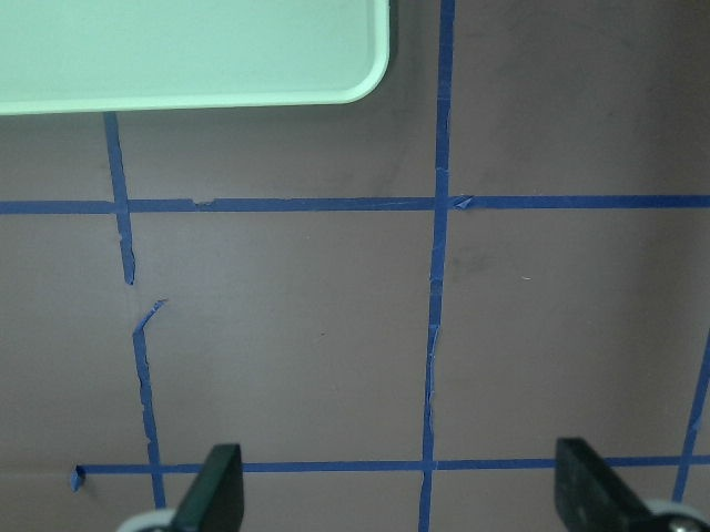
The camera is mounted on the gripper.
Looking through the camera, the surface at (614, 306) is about 16.6 inches away.
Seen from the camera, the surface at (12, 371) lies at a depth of 16.8 inches.
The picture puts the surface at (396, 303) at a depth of 16.4 inches.
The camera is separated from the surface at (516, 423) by 17.8 inches.
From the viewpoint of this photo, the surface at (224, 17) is 13.8 inches away.
